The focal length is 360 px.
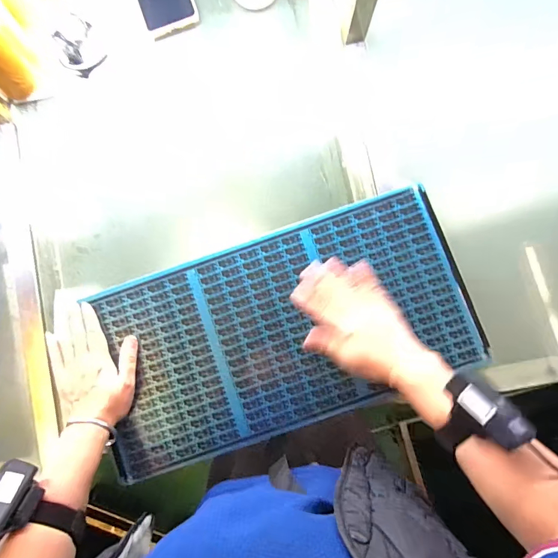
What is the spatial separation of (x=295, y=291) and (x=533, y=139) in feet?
2.716

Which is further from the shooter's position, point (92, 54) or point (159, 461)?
point (92, 54)

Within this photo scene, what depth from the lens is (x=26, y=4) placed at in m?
0.476

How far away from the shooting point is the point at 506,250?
1067 mm

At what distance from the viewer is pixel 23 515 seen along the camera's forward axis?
12.46 inches

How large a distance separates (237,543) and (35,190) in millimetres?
517

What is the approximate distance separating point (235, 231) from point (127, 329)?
234 mm

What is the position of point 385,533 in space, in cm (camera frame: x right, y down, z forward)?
(6.3, 15.4, 21.6)

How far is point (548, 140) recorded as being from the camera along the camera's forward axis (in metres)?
0.907

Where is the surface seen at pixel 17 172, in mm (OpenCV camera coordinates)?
(-377, -152, 499)

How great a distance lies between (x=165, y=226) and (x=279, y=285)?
0.697 feet

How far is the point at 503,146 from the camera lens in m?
0.974

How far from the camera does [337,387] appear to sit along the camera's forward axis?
0.463 metres

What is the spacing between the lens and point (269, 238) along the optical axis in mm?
488

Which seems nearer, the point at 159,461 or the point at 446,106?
the point at 159,461

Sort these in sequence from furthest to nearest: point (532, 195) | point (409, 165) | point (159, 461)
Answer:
point (409, 165) > point (532, 195) > point (159, 461)

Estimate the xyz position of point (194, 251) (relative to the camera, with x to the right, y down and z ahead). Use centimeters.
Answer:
(-13.9, -4.4, 58.1)

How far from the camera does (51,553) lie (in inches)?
12.73

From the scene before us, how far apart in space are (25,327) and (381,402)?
49.5 cm

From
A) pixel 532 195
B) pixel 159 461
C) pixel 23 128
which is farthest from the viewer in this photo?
pixel 532 195

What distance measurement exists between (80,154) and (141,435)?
1.354 feet

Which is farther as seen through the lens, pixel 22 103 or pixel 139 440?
pixel 22 103

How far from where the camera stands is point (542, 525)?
0.289 meters
